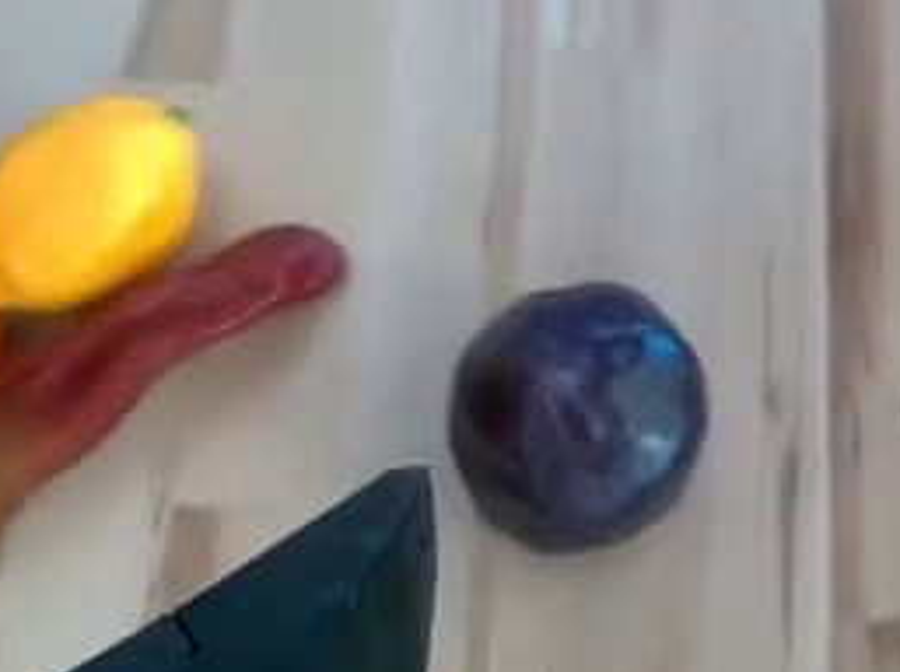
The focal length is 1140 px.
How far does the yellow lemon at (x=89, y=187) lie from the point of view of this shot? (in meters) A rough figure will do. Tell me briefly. The yellow lemon at (x=89, y=187) sits about 0.28 m away.
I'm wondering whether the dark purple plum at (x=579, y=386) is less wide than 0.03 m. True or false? False
